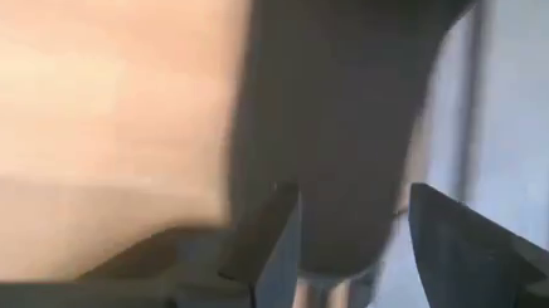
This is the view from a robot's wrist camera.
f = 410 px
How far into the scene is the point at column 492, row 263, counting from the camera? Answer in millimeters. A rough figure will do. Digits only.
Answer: 66
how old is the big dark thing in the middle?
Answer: can't tell from a photo
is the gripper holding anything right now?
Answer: too blurry to say for sure
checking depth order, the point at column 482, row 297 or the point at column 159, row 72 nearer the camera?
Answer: point at column 482, row 297
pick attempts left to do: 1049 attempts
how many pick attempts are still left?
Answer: 1049 attempts
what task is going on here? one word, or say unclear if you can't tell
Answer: unclear
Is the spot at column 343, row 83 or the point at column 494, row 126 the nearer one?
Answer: spot at column 343, row 83
